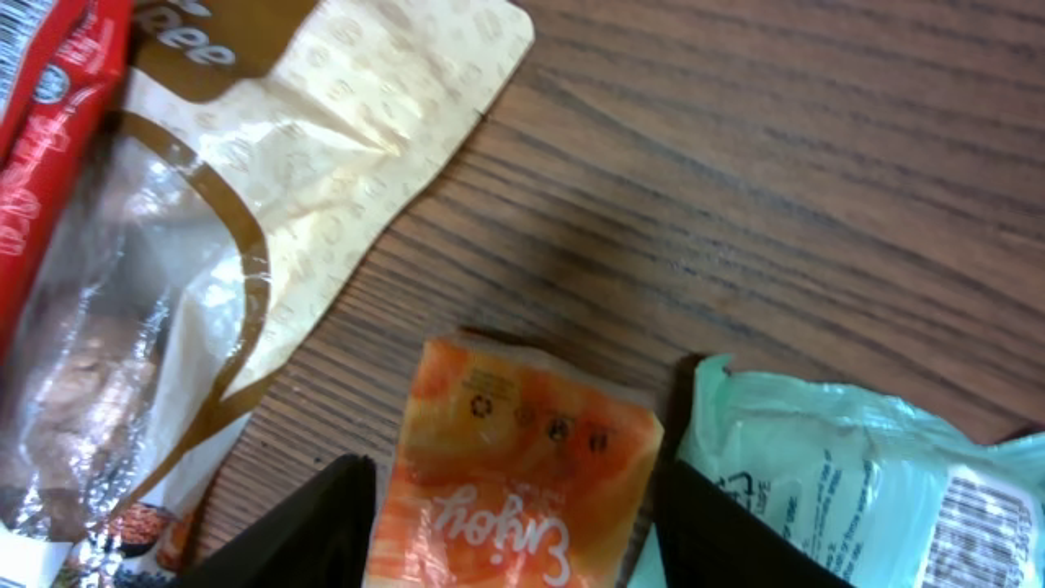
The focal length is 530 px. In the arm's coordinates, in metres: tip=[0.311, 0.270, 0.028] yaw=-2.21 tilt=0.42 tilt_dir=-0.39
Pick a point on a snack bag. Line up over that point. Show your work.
Snack bag: at (528, 451)
Going straight down, the gripper lands at: (523, 464)
Gap right in the picture ≈ 0.001 m
Gap up in the picture ≈ 0.003 m
Picture right, in the arm's axes = (cos(yaw), sin(yaw)) = (cos(-2.21), sin(-2.21)) = (-0.597, -0.803)
Picture up, in the arm's axes = (-sin(yaw), cos(yaw)) = (0.803, -0.597)
Move = gap right × picture right + gap up × picture up = 0.001 × (-0.597, -0.803) + 0.003 × (0.803, -0.597) = (0.002, -0.003) m
New position = tip + move = (0.311, 0.270) + (0.002, -0.003) = (0.313, 0.267) m
Length of the move = √(0.002² + (-0.003)²) = 0.004 m
Already lined up (within 0.02 m)? 0.004 < 0.02, so yes
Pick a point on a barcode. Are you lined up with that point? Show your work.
Barcode: at (985, 533)
Going straight down, the gripper lands at: (523, 464)
Gap right in the picture ≈ 0.089 m
Gap up in the picture ≈ -0.010 m
Picture right, in the arm's axes = (cos(yaw), sin(yaw)) = (cos(-2.21), sin(-2.21)) = (-0.597, -0.803)
Picture up, in the arm's axes = (-sin(yaw), cos(yaw)) = (0.803, -0.597)
Move = gap right × picture right + gap up × picture up = 0.089 × (-0.597, -0.803) + (-0.010) × (0.803, -0.597) = (-0.061, -0.065) m
New position = tip + move = (0.311, 0.270) + (-0.061, -0.065) = (0.250, 0.205) m
Length of the move = √((-0.061)² + (-0.065)²) = 0.089 m
Lined up (within 0.02 m)? 0.089 ≥ 0.02, so no
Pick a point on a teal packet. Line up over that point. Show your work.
Teal packet: at (908, 505)
Going straight down, the gripper lands at: (523, 464)
Gap right in the picture ≈ 0.076 m
Gap up in the picture ≈ -0.006 m
Picture right, in the arm's axes = (cos(yaw), sin(yaw)) = (cos(-2.21), sin(-2.21)) = (-0.597, -0.803)
Picture up, in the arm's axes = (-sin(yaw), cos(yaw)) = (0.803, -0.597)
Move = gap right × picture right + gap up × picture up = 0.076 × (-0.597, -0.803) + (-0.006) × (0.803, -0.597) = (-0.050, -0.057) m
New position = tip + move = (0.311, 0.270) + (-0.050, -0.057) = (0.261, 0.213) m
Length of the move = √((-0.050)² + (-0.057)²) = 0.076 m
Already lined up (within 0.02 m)? 0.076 ≥ 0.02, so no
